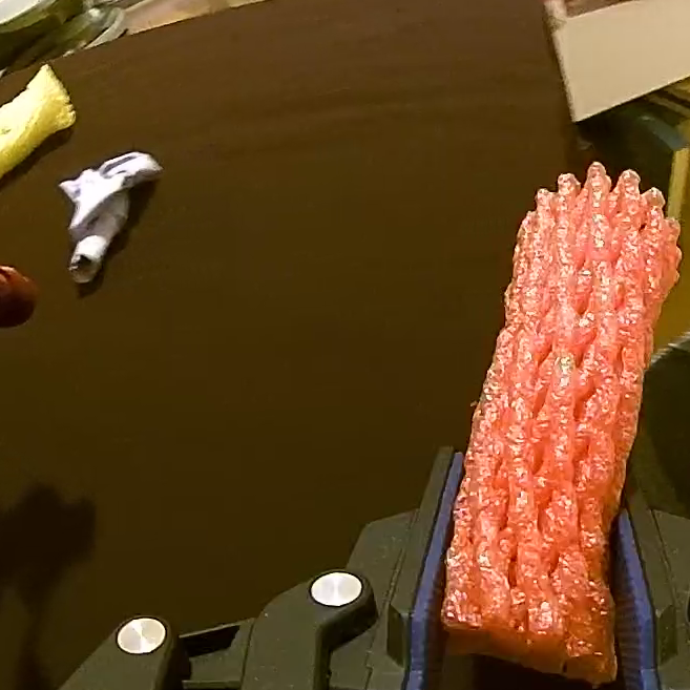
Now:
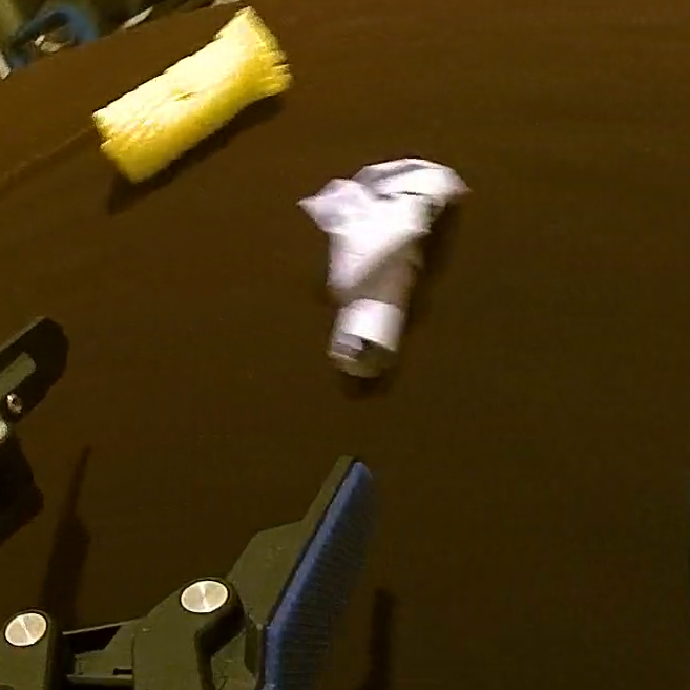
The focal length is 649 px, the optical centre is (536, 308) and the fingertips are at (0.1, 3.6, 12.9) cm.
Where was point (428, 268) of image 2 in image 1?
[130, 218]
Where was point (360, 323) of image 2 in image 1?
[78, 250]
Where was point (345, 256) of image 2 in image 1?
[78, 213]
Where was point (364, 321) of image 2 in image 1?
[80, 248]
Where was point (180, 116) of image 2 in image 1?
[2, 146]
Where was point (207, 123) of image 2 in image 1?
[21, 151]
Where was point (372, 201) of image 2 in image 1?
[100, 180]
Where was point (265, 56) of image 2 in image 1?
[58, 98]
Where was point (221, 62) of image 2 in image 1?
[29, 105]
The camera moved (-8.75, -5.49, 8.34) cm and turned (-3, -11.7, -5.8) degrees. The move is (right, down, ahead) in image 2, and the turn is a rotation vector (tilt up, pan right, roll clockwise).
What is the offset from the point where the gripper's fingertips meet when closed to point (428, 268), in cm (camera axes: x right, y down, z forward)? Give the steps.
Match in image 1: (130, 218)
Lens distortion: too large to triangulate
Depth ≈ 18.5 cm
Right of the camera = (x − centre x) × depth ÷ focal length = (428 − 536) × 18.5 ÷ 649 = -3.1 cm
Down from the camera = (y − centre y) × depth ÷ focal length = (268 − 308) × 18.5 ÷ 649 = -1.1 cm
Offset = (right, down, depth) − fingertips = (-3.1, -1.1, 18.5) − (0.1, 3.6, 12.9) = (-3.2, -4.7, 5.6) cm
Between the fingers? no
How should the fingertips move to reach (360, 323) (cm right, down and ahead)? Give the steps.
Match in image 1: (78, 250)
Lens distortion: too large to triangulate
Depth ≈ 15.8 cm
Right of the camera = (x − centre x) × depth ÷ focal length = (360 − 536) × 15.8 ÷ 649 = -4.3 cm
Down from the camera = (y − centre y) × depth ÷ focal length = (323 − 308) × 15.8 ÷ 649 = 0.4 cm
Offset = (right, down, depth) − fingertips = (-4.3, 0.4, 15.8) − (0.1, 3.6, 12.9) = (-4.4, -3.2, 2.9) cm
Between the fingers? no
